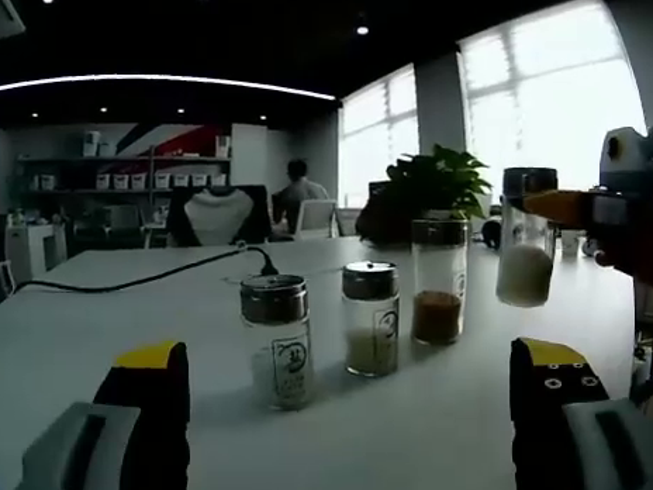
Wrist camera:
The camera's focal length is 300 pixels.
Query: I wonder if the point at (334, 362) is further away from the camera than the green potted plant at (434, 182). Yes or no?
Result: no
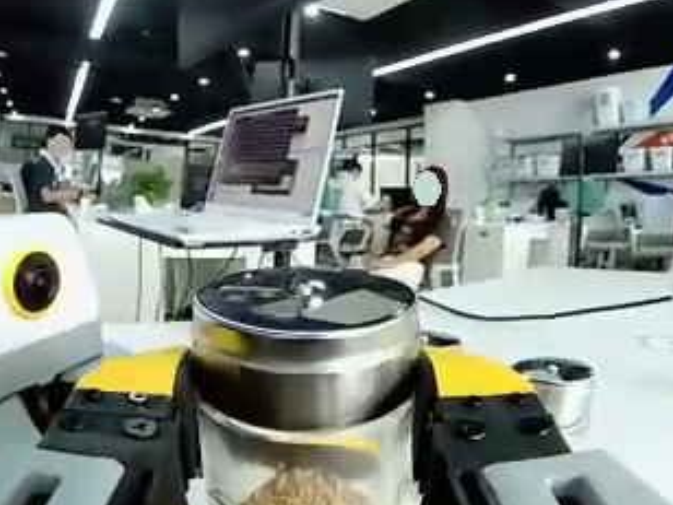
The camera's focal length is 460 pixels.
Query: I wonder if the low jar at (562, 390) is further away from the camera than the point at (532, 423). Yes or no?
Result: yes
